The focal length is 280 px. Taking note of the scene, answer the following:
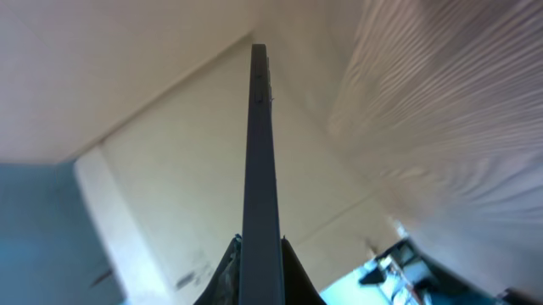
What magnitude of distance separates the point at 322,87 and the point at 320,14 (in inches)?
8.53

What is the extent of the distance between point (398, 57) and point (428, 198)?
261 millimetres

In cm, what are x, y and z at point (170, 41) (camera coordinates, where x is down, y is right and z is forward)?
(-27.8, -25.1, 69.6)

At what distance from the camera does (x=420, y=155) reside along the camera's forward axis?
344 mm

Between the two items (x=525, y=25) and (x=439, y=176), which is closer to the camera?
(x=525, y=25)

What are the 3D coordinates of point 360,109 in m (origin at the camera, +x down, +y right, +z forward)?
(-0.066, 0.144, 0.435)

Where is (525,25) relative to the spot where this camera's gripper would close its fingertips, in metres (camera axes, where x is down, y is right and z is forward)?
(-0.098, 0.130, 0.044)

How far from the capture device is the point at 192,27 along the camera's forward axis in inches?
27.28

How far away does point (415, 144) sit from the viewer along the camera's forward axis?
33.5 cm

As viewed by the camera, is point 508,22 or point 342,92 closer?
point 508,22

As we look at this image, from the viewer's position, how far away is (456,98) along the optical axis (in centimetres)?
21.8

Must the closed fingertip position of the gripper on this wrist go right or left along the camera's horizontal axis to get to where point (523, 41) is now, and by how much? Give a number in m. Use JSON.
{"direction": "right", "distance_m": 0.135}

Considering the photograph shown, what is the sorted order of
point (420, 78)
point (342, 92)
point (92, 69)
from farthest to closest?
point (92, 69) → point (342, 92) → point (420, 78)

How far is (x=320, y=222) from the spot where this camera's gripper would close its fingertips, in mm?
756

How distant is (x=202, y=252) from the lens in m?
0.865

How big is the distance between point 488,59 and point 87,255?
3169mm

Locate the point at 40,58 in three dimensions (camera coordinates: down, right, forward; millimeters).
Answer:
(-180, -440, 525)

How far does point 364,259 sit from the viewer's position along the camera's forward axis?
77.7 cm

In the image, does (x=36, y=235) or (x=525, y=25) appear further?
(x=36, y=235)

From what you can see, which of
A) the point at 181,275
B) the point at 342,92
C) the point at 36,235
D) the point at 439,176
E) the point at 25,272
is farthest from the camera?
the point at 36,235

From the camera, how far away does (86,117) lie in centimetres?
77.0

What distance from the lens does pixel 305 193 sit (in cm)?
83.3

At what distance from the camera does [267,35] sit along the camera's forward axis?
681mm

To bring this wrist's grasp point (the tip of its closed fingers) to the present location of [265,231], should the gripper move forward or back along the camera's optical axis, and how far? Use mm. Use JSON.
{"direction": "back", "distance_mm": 24}

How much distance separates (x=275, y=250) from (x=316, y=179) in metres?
0.780

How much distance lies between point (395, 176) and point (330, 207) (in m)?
0.348

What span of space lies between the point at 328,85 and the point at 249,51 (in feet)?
1.654
